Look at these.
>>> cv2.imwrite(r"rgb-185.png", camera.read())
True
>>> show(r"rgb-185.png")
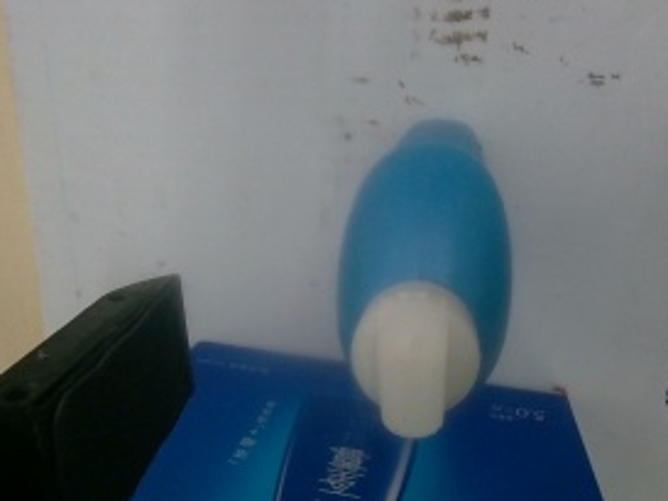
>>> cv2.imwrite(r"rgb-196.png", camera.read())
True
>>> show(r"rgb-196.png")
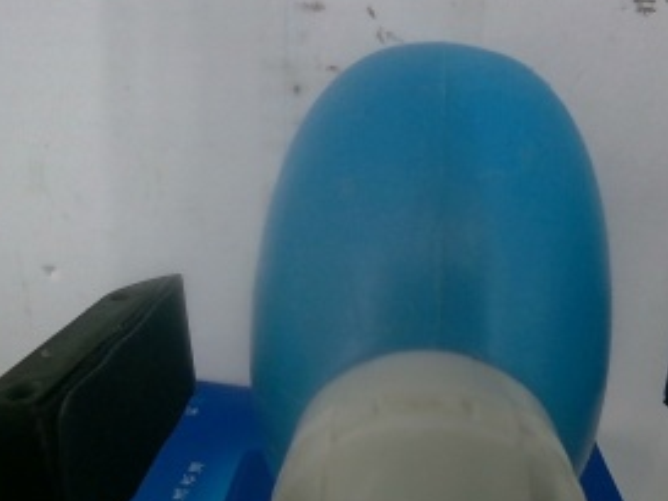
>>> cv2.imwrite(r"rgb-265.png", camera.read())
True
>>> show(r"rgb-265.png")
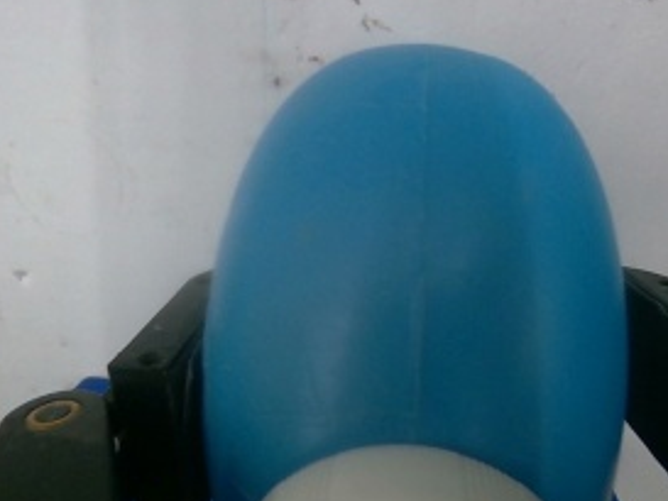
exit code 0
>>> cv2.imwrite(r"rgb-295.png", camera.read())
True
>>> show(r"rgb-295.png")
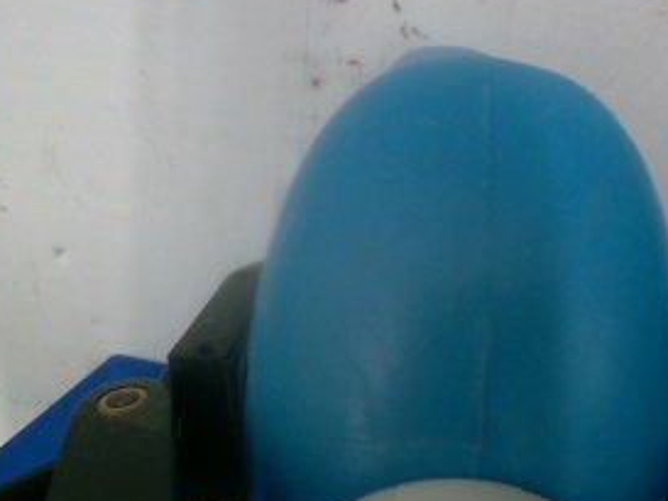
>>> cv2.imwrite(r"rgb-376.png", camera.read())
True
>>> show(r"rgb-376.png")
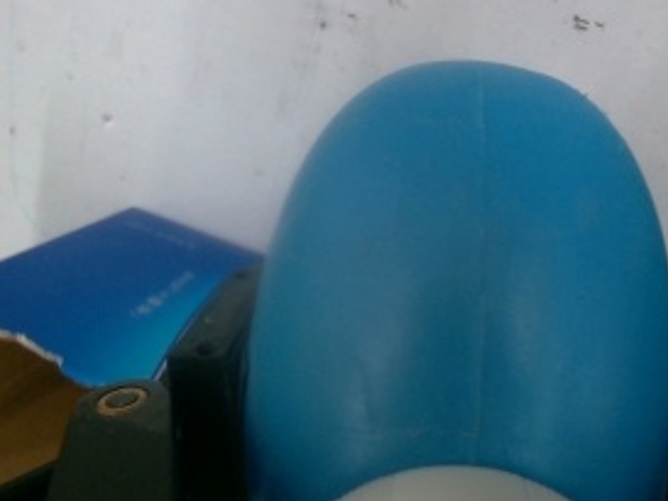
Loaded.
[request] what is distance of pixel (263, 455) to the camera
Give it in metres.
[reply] 0.071
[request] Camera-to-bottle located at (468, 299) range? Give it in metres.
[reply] 0.065
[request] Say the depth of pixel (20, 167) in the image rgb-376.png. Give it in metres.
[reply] 0.370
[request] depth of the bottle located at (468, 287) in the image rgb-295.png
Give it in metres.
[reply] 0.064
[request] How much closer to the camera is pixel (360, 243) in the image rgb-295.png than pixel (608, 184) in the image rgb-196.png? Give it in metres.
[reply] 0.145
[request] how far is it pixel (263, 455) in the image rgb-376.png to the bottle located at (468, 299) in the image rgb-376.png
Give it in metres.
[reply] 0.034
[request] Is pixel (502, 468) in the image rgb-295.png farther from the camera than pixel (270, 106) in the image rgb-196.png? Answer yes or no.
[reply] no
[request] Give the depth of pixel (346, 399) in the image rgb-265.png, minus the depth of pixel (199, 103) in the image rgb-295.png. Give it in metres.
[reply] -0.162
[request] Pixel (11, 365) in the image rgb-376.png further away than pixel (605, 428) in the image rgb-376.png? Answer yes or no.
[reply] yes
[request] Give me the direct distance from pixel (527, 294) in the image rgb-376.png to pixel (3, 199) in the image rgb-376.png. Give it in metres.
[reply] 0.406
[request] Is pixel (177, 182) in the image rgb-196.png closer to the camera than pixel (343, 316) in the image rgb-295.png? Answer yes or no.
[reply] no
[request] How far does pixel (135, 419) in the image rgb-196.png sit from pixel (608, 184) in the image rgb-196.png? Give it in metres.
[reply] 0.203
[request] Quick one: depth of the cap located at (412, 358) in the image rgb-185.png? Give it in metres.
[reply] 0.122
